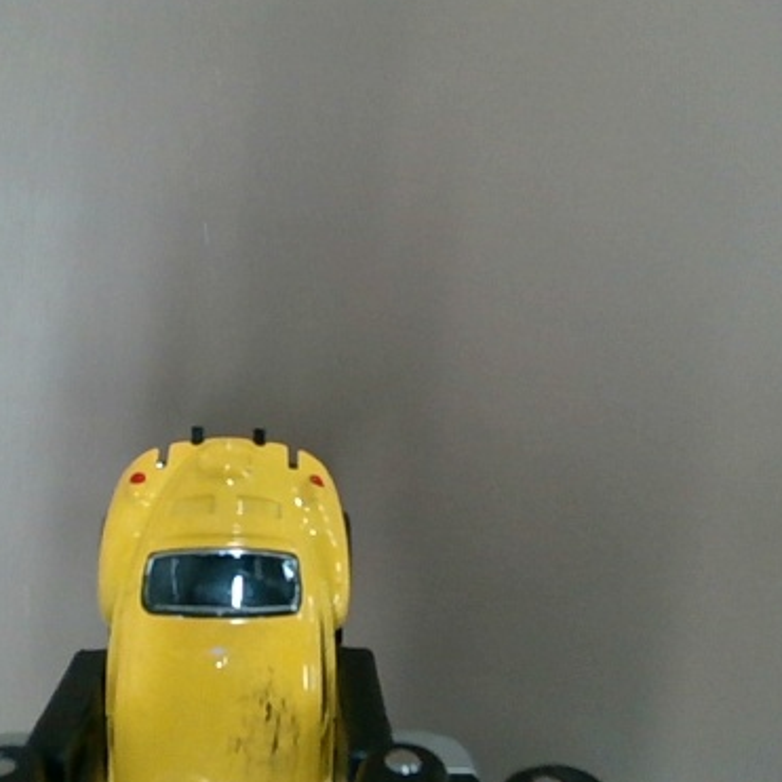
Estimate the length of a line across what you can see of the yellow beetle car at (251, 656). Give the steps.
Actual span: about 3.9 cm
Edge pixels: (108, 656), (336, 656)
Apparent span = 336 - 108 = 228 px
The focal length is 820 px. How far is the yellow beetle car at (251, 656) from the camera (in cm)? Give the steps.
Depth = focal length * actual span / apparent span = 820 * 3.9 / 228 = 14.0 cm
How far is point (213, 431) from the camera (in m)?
0.278
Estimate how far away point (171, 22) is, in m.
0.264
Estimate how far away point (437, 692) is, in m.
0.302
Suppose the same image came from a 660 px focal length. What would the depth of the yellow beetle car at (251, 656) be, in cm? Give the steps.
Depth = focal length * actual span / apparent span = 660 * 3.9 / 228 = 11.3 cm
